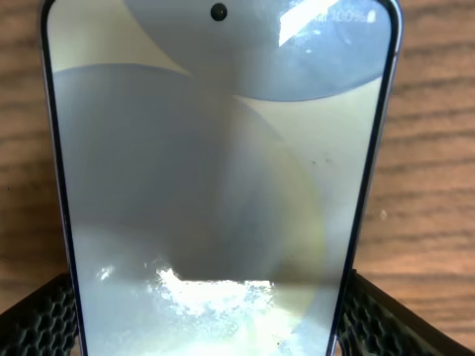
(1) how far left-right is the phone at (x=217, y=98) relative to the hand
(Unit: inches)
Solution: Right by 0.2 inches
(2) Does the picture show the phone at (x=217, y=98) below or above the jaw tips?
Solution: Above
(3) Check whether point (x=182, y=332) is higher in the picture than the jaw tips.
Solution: No
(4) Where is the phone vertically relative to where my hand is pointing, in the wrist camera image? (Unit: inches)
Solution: Up by 2.2 inches
